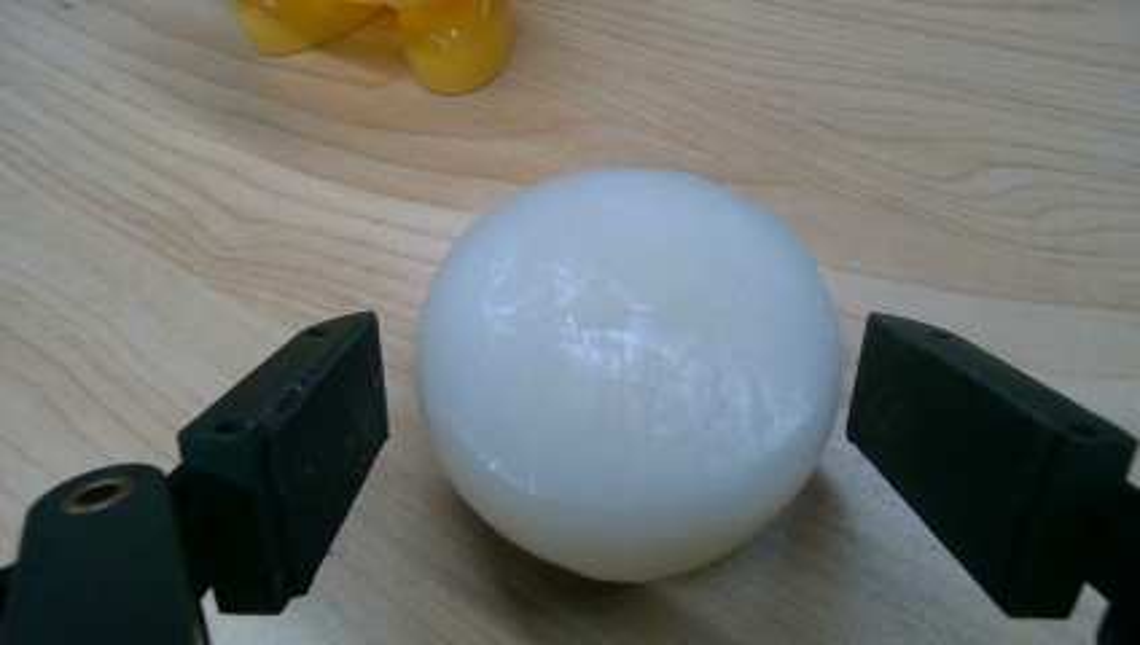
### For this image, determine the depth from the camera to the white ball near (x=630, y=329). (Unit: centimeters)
8.4

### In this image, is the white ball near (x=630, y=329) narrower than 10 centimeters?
yes

